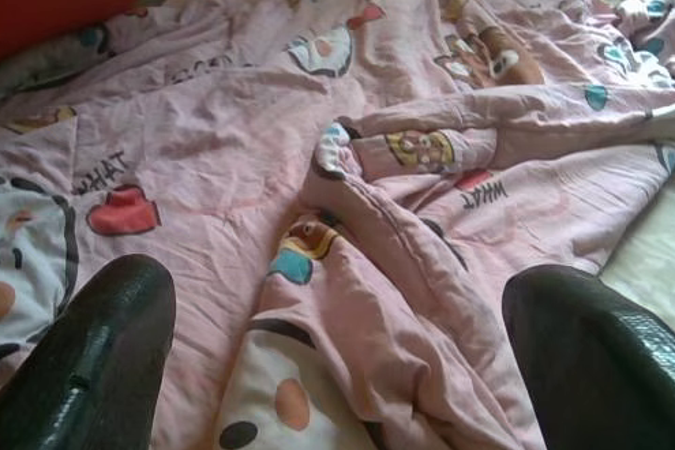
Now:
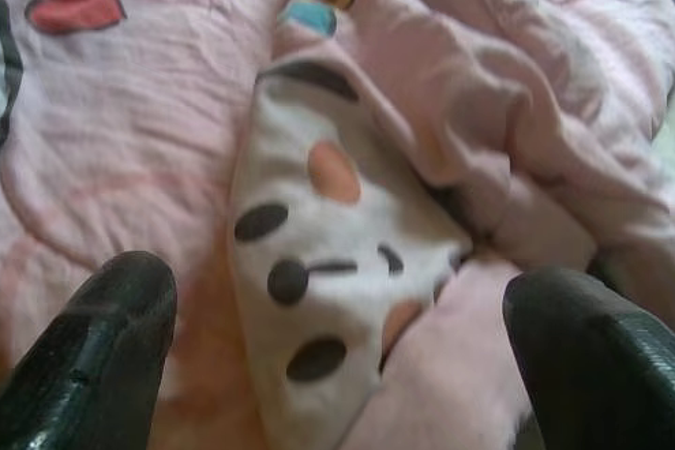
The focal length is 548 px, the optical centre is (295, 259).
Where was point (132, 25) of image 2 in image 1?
[164, 231]
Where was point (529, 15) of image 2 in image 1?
[449, 283]
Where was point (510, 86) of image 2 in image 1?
[416, 360]
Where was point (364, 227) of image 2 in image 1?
[308, 447]
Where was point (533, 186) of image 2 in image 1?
[428, 427]
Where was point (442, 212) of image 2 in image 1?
[364, 437]
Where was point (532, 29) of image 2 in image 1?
[450, 294]
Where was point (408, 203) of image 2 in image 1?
[342, 429]
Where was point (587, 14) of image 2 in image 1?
[509, 257]
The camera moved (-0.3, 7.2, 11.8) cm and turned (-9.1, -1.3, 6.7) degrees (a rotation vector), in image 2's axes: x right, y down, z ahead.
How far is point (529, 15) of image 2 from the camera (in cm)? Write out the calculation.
Same point in image 1: (449, 283)
Lens distortion: small
Corrected for the turn = (449, 283) rotated by (9.1, 1.3, -6.7) degrees = (460, 177)
Disparity in y = 177 − 15 = 162 px
Pixels from centre = 177 − 259 = -82 px
Depth = (focal length × move down − pixels from centre × move ahead) / disparity = (548 × 7.2 − (-82) × 11.8) / 162 = (3945.6 − (-967.6)) / 162 = 4913.2 / 162 = 30.3 cm
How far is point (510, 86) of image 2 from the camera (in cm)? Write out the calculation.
Same point in image 1: (416, 360)
Lens distortion: small
Corrected for the turn = (416, 360) rotated by (9.1, 1.3, -6.7) degrees = (433, 257)
Disparity in y = 257 − 86 = 171 px
Pixels from centre = 257 − 259 = -2 px
Depth = (focal length × move down − pixels from centre × move ahead) / disparity = (548 × 7.2 − (-2) × 11.8) / 171 = (3945.6 − (-23.6)) / 171 = 3969.2 / 171 = 23.2 cm
